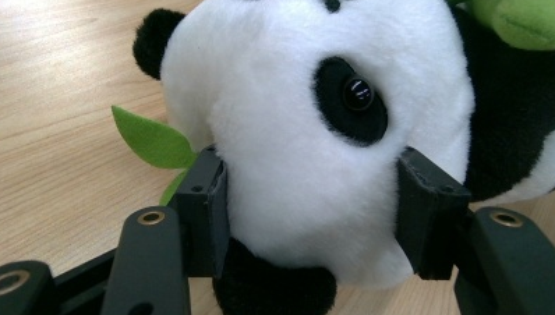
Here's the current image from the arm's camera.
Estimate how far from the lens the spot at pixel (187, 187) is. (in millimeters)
Approximately 76 millimeters

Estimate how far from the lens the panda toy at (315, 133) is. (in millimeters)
Approximately 99 millimeters

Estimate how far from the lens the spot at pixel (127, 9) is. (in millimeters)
Approximately 216 millimeters

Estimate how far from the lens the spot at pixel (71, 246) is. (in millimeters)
Approximately 123 millimeters

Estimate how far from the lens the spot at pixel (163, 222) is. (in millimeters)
Approximately 69 millimeters

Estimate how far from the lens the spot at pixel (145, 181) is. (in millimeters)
Approximately 147 millimeters

